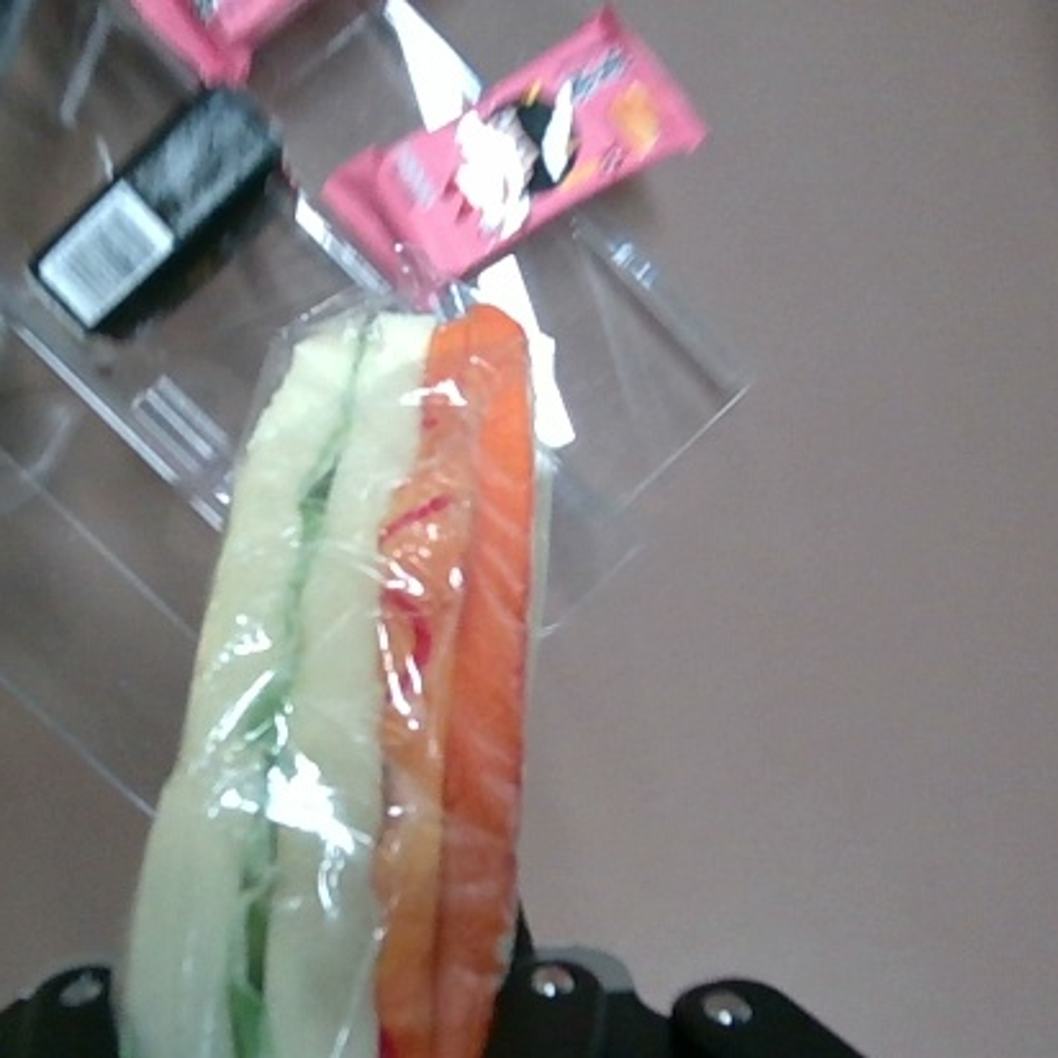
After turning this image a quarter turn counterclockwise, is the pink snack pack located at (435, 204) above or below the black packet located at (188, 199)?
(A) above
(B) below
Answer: A
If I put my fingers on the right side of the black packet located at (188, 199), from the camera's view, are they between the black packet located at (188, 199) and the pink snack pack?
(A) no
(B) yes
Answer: B
